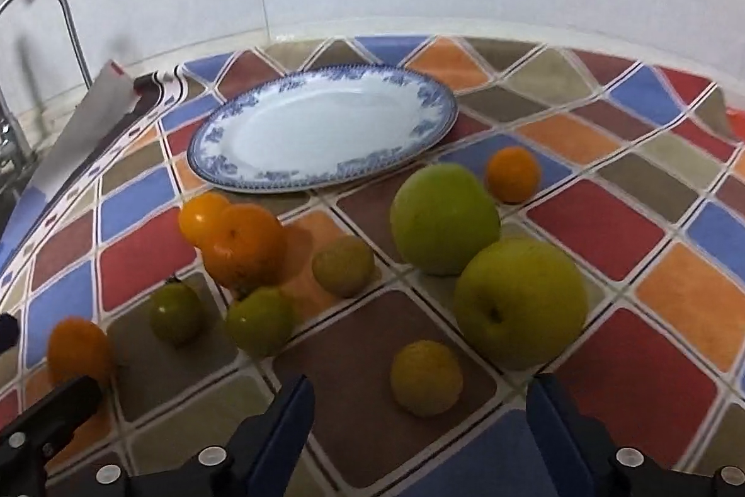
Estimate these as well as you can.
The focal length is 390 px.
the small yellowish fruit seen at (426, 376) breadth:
2.7 centimetres.
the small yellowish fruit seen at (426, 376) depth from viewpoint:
12.8 centimetres.
